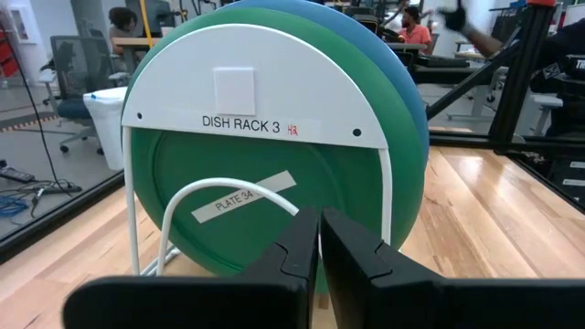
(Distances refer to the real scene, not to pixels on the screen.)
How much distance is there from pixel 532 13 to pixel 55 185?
2.957 metres

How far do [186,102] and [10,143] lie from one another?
427.7 centimetres

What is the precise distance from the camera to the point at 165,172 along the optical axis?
0.213 m

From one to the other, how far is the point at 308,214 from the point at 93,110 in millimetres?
2784

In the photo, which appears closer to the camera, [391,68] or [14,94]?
[391,68]

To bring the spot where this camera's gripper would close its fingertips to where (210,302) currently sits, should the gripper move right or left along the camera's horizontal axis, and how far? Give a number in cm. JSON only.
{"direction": "left", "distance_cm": 2.0}

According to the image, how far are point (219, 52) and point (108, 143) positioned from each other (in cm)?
280.8

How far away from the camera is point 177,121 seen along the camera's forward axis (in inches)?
7.03

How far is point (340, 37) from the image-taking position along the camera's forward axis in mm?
154

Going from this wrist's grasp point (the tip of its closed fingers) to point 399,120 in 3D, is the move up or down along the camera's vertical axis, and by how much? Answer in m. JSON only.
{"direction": "up", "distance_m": 0.045}

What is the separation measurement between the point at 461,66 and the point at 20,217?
2684 mm

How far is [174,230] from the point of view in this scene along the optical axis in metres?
0.235

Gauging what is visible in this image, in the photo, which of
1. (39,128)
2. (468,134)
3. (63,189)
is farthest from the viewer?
(39,128)

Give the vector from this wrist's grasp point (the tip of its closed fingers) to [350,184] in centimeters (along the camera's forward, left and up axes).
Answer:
(6.5, -2.3, 0.9)

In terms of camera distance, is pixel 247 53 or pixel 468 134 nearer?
pixel 247 53

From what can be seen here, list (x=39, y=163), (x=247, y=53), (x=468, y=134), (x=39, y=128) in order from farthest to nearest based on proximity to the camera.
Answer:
1. (x=39, y=128)
2. (x=39, y=163)
3. (x=468, y=134)
4. (x=247, y=53)

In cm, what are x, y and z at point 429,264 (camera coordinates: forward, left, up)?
(32.6, -14.9, -10.8)

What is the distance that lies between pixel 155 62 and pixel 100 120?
2.683 meters

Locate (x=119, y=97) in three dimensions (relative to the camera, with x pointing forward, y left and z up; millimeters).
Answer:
(2381, 1423, 568)

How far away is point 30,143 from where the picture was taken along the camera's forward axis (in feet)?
10.510

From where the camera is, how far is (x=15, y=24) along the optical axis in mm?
3979

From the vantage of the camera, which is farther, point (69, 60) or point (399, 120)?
point (69, 60)

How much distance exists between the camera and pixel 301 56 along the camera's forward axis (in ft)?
0.492

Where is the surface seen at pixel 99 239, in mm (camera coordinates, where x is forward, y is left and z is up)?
(378, 252, -93)

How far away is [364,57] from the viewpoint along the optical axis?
15.5 cm

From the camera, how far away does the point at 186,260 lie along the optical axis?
33.6 cm

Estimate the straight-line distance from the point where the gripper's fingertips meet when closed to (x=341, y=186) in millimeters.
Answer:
70
